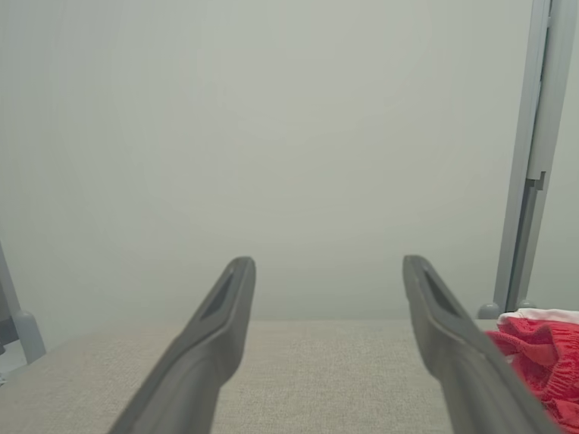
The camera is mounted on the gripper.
The spot at pixel (452,211) has a depth from the camera of 0.64 metres.
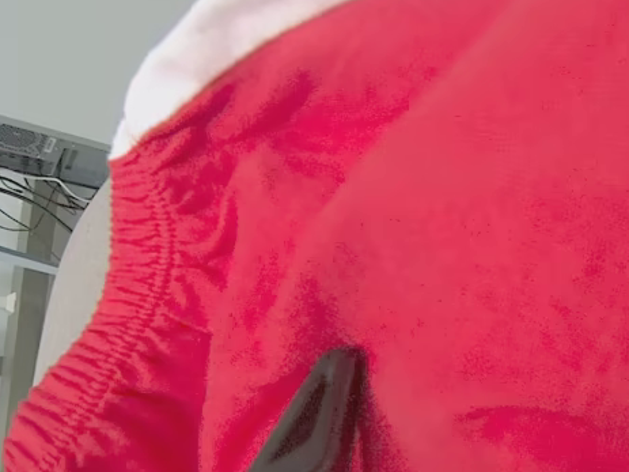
The spot at pixel (74,459) has a depth from the camera of 0.14 metres.
